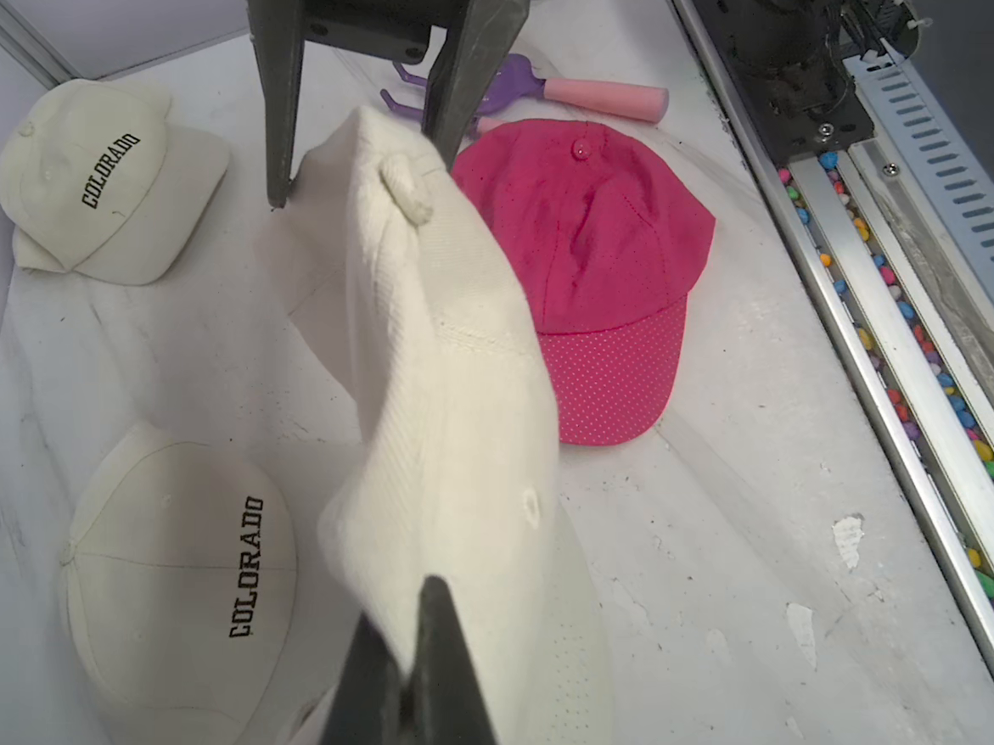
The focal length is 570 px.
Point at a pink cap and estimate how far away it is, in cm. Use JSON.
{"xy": [604, 233], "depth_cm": 40.3}
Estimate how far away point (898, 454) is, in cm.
35.0
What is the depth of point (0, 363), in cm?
56.7
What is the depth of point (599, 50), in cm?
53.3
